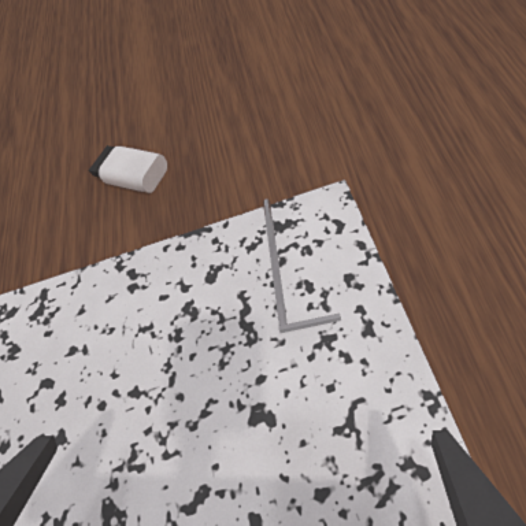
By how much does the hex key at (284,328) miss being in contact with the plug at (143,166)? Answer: 7.1 cm
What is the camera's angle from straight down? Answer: 34 deg
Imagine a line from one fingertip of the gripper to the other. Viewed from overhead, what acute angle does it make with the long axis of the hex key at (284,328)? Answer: 82 deg
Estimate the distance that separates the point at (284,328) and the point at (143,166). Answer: 13.4 cm
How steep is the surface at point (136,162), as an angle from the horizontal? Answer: 0 deg
